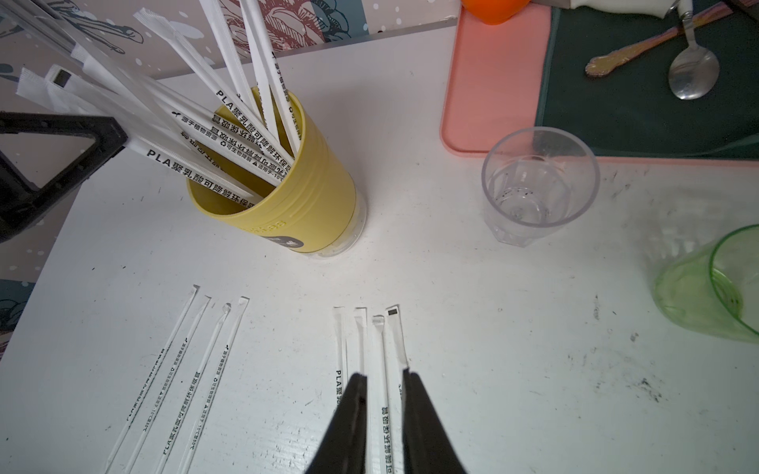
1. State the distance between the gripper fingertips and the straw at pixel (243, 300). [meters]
0.324 meters
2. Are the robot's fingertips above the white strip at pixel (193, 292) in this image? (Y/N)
N
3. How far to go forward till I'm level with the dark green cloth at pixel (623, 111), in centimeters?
25.4 centimeters
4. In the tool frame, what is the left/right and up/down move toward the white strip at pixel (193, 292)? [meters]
left 0.276 meters and down 0.155 meters
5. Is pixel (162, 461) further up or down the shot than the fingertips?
down
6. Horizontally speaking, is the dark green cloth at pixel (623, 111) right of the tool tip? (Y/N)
Y
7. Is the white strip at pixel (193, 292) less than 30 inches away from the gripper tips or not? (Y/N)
Y
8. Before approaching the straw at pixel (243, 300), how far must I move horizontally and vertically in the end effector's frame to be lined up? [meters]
left 0.187 meters and down 0.147 meters
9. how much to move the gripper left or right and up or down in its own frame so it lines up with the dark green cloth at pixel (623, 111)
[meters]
right 0.261 meters and up 0.071 meters
